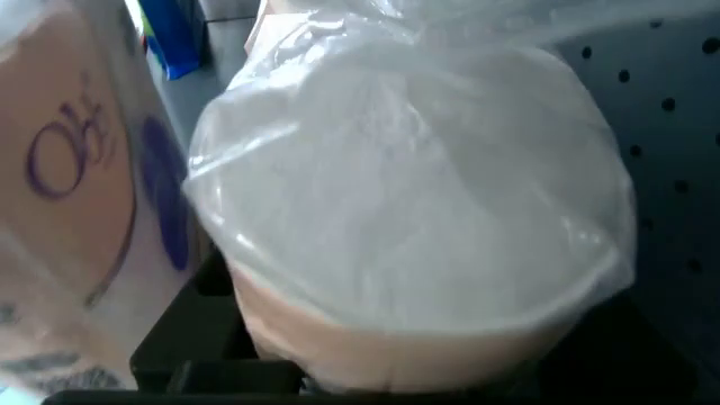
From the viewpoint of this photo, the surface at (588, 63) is 20.5cm away.
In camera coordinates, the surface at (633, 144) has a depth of 19.0cm.
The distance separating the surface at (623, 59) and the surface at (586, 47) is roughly 2.4cm.
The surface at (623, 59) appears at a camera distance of 18.8cm.
